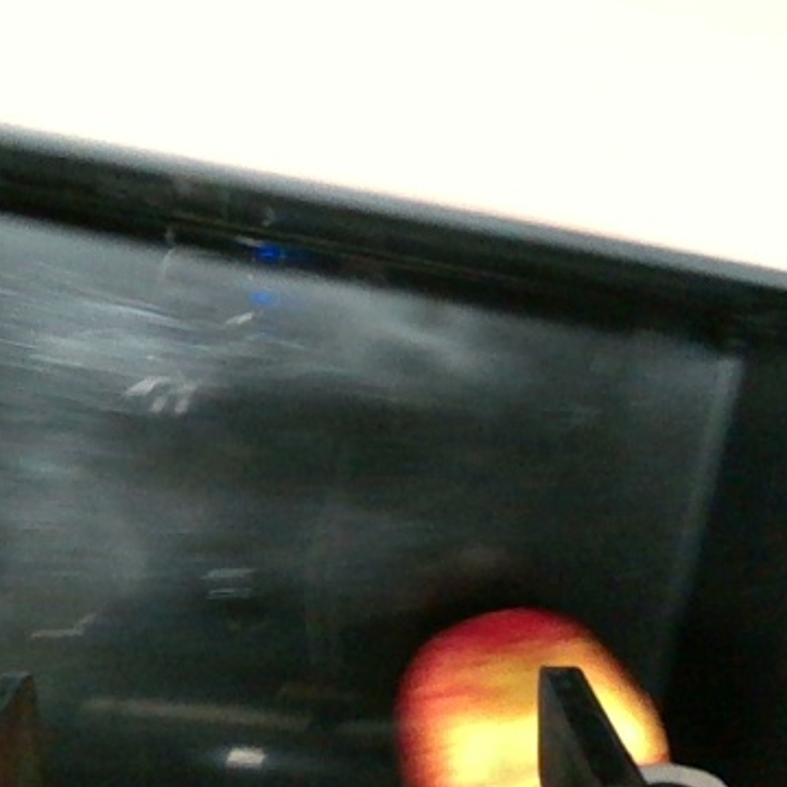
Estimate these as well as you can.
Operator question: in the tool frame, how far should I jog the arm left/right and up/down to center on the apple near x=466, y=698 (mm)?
right: 44 millimetres, down: 37 millimetres
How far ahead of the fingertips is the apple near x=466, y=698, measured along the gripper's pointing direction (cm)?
7.0 centimetres
